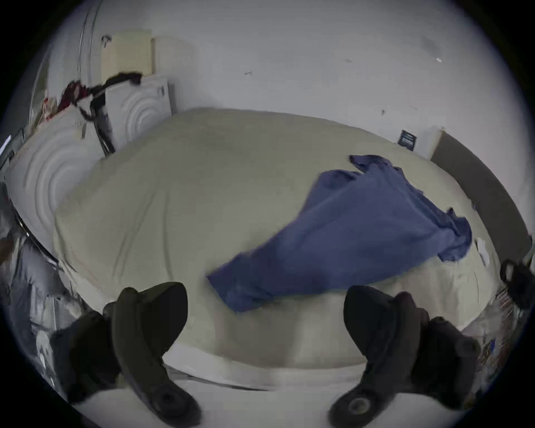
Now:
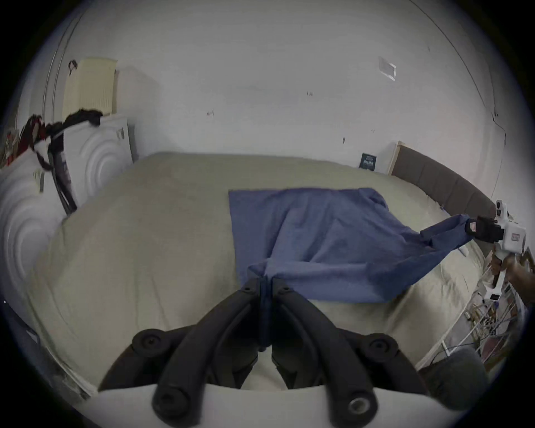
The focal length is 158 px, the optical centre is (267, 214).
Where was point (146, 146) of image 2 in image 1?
[186, 101]
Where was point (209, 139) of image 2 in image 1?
[247, 97]
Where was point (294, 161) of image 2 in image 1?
[329, 123]
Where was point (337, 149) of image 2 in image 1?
[376, 120]
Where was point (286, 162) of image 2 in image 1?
[321, 123]
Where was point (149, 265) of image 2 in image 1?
[173, 183]
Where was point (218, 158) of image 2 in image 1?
[254, 113]
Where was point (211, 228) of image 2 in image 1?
[235, 160]
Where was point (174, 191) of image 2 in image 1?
[208, 134]
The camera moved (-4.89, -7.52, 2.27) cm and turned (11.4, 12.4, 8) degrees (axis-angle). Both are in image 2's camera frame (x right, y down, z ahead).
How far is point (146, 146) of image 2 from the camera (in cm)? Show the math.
In image 1: (186, 101)
Lens distortion: too large to triangulate
Estimated depth ≈ 92.1 cm
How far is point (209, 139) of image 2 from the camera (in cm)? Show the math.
In image 1: (247, 97)
Lens distortion: too large to triangulate
Estimated depth ≈ 98.5 cm
